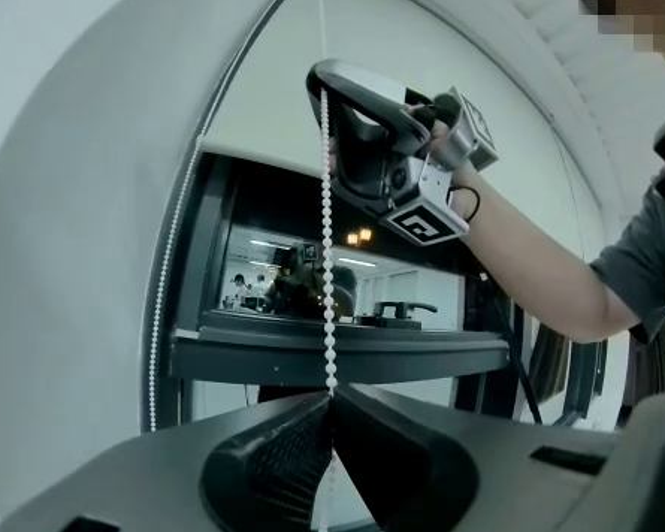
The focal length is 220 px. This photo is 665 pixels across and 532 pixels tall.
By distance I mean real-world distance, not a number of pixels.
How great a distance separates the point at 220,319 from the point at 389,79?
0.361 meters

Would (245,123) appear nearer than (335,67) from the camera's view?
No

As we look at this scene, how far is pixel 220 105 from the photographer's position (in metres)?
0.284

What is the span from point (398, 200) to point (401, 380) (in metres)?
0.383

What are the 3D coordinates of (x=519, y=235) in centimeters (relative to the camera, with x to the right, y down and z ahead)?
(18.5, -3.2, 18.6)

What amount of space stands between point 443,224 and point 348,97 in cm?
13.0

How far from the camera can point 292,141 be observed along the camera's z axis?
0.316 meters

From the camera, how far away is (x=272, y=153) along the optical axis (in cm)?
30.3

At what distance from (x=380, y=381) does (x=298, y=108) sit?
508 millimetres

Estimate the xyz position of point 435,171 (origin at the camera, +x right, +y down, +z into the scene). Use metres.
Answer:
(0.083, -0.077, 0.167)

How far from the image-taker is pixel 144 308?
24.1 cm

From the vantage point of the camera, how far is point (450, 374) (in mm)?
477

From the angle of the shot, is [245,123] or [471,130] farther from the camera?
[245,123]

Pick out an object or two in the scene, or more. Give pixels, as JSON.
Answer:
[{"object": "handle", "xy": [410, 308]}, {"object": "bead chain", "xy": [328, 244]}]

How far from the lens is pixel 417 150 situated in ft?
0.606

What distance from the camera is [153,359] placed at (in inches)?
9.71

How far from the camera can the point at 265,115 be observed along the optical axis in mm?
306

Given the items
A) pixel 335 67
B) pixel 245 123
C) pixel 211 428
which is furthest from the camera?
pixel 245 123
